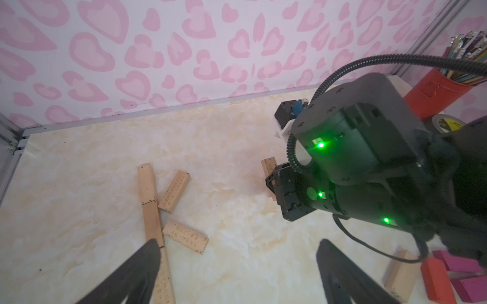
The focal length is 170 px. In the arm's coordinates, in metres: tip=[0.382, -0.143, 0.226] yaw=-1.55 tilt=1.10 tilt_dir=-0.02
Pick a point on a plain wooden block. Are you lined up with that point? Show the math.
Plain wooden block: pixel (173, 193)
Spot straight below the gripper: (227, 270)
Offset right in the picture ≈ -0.106 m
Offset up in the picture ≈ 0.111 m
Picture right, in the arm's axes = (cos(yaw), sin(yaw)) = (cos(-1.55), sin(-1.55)) = (0.021, -1.000)
Picture up, in the arm's axes = (-sin(yaw), cos(yaw)) = (1.000, 0.021)
Move = offset right × picture right + offset up × picture up = -0.106 × (0.021, -1.000) + 0.111 × (1.000, 0.021) = (0.109, 0.108) m
Target = tip + move = (0.382, -0.143) + (0.109, 0.108) = (0.491, -0.035) m
Length of the move = √(0.109² + 0.108²) = 0.153 m
Lined up (within 0.02 m)? 0.153 ≥ 0.02, so no
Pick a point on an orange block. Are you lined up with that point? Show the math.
Orange block: pixel (433, 269)
Spot straight below the gripper: (227, 270)
Offset right in the picture ≈ 0.338 m
Offset up in the picture ≈ 0.000 m
Picture right, in the arm's axes = (cos(yaw), sin(yaw)) = (cos(-1.55), sin(-1.55)) = (0.021, -1.000)
Picture up, in the arm's axes = (-sin(yaw), cos(yaw)) = (1.000, 0.021)
Move = offset right × picture right + offset up × picture up = 0.338 × (0.021, -1.000) + 0.000 × (1.000, 0.021) = (0.007, -0.338) m
Target = tip + move = (0.382, -0.143) + (0.007, -0.338) = (0.389, -0.481) m
Length of the move = √(0.007² + (-0.338)²) = 0.338 m
Lined up (within 0.02 m)? 0.338 ≥ 0.02, so no
